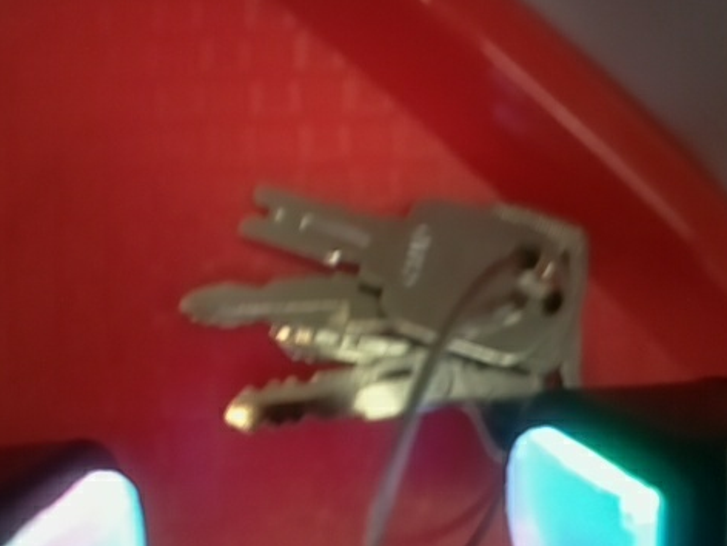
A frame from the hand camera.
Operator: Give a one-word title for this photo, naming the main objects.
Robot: Keys
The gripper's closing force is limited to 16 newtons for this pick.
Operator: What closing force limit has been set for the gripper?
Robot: The closing force is limited to 16 newtons.
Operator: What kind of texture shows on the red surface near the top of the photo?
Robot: It has a faint grid-like pattern of small raised or woven-looking blocks.
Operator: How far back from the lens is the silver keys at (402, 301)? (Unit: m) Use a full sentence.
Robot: Measured from the camera, the silver keys at (402, 301) is 0.083 meters away.
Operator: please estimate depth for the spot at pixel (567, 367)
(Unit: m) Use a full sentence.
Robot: From the viewpoint of this photo, the spot at pixel (567, 367) is 0.086 meters away.
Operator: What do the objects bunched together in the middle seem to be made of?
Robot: Silvery metal
